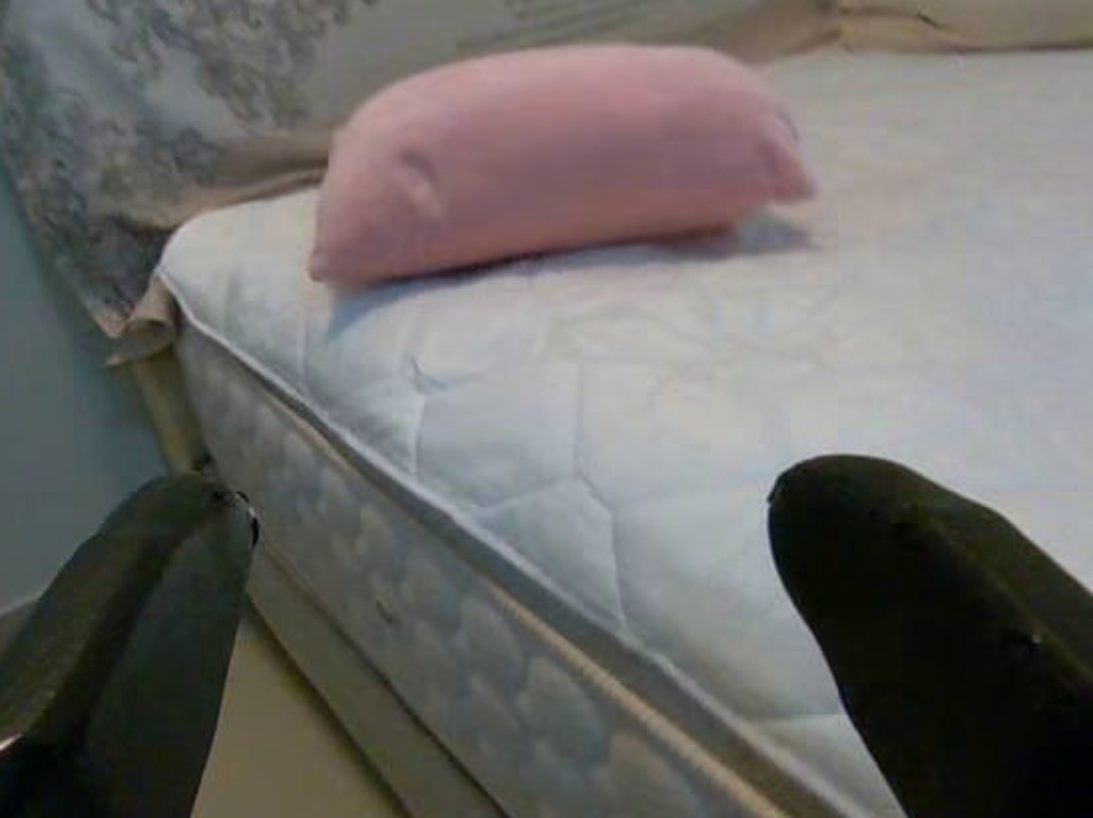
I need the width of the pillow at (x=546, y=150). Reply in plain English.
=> It measures about 6.2 inches.
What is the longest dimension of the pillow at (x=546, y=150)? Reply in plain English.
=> 13.9 inches or so.
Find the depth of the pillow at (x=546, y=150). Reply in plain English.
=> Depth: 23.5 inches.
